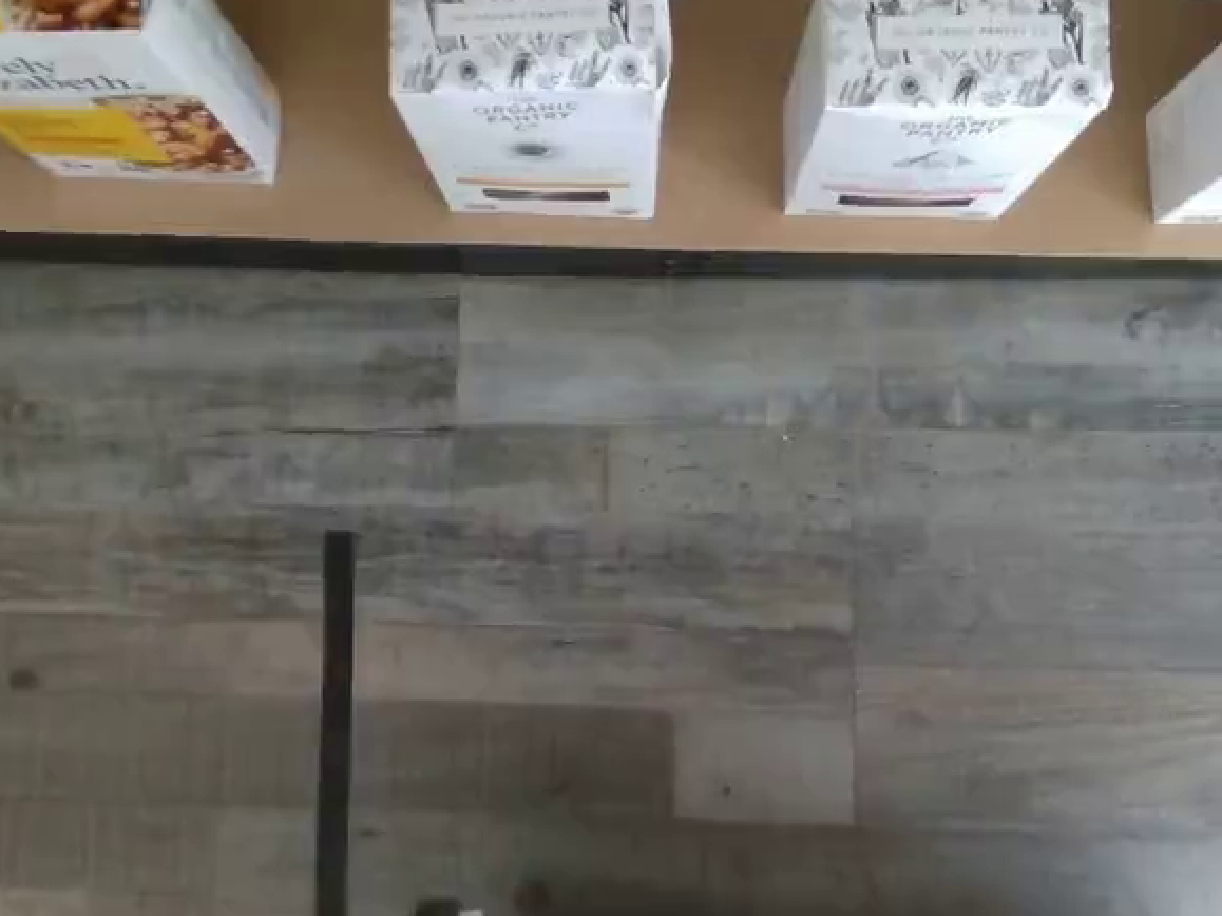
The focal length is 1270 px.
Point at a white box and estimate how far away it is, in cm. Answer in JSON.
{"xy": [530, 66], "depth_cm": 55.8}
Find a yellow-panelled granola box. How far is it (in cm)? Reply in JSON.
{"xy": [74, 34], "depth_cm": 55.9}
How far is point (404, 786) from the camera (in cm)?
77.4
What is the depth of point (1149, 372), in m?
0.775
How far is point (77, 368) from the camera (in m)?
0.822
